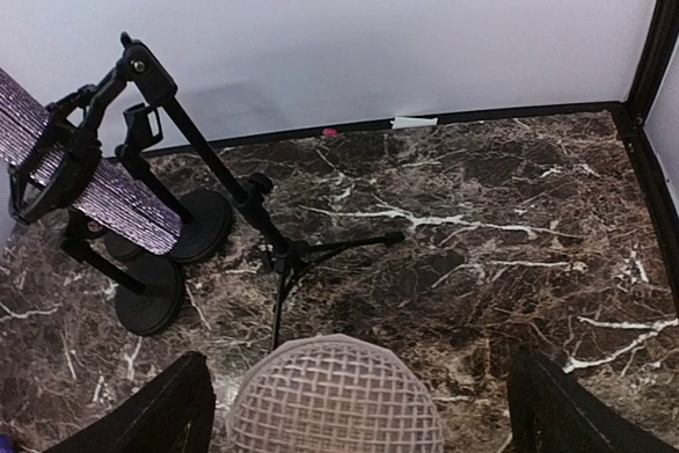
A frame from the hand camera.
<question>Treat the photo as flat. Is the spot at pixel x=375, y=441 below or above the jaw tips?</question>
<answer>The spot at pixel x=375, y=441 appears below the jaw tips in the photo.</answer>
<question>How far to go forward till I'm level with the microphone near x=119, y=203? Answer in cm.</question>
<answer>Around 13.3 centimeters to go.</answer>
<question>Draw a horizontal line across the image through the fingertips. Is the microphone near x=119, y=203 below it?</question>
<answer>No.</answer>
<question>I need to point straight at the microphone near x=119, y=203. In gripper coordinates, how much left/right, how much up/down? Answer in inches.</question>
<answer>Go 6.2 inches left and 1.0 inches down.</answer>
